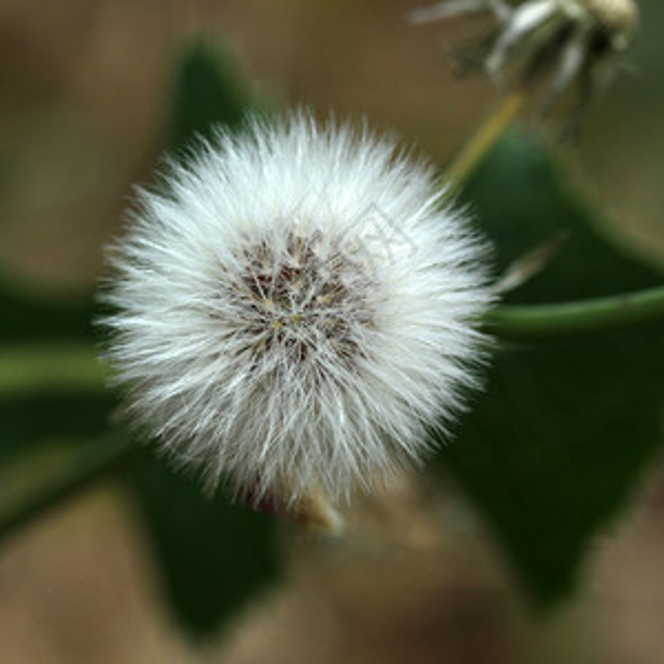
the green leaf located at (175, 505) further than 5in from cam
yes
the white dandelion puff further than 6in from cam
no
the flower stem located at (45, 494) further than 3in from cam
yes
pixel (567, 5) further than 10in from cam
no
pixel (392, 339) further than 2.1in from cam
yes
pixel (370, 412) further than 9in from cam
no
